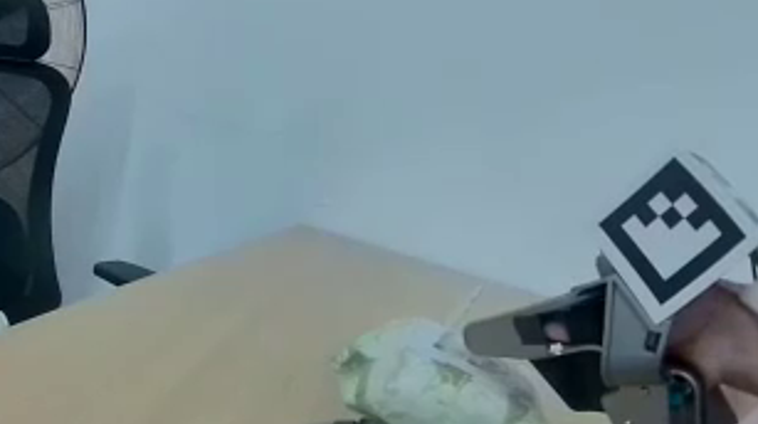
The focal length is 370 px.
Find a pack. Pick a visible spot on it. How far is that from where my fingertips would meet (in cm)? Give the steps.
Where the fingertips would meet: pixel (384, 419), depth ≈ 11.0 cm
Pack: pixel (438, 380), depth ≈ 26.5 cm
Ahead = object depth − fingertip depth = 26.5 − 11.0 = 15.5 cm
Right of the fingertips ≈ 5.1 cm
Down from the fingertips ≈ 4.6 cm
Distance = √(ahead² + right² + down²) = √(15.5² + 5.1² + 4.6²) = 17.0 cm
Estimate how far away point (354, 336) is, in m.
0.426
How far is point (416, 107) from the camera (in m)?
0.960
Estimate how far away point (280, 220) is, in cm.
106.1
